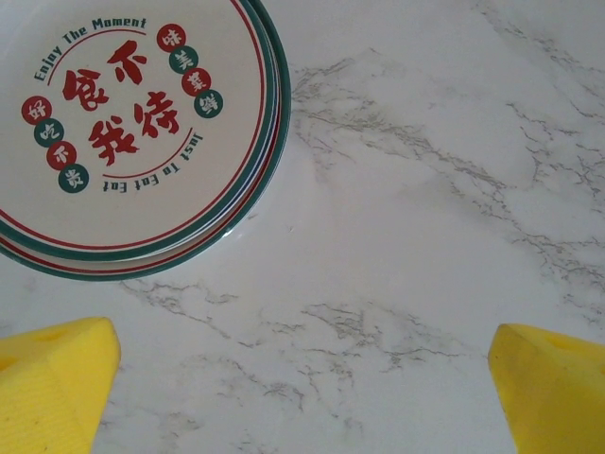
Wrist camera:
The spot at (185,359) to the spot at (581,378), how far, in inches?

roughly 8.1 in

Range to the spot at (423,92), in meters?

Maybe 0.235 m.

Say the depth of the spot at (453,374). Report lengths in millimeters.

The depth is 226 mm.

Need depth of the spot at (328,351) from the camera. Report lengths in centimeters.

22.6 cm, roughly.

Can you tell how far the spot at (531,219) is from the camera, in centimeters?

23.2 cm or so.

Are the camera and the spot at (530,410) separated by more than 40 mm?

yes

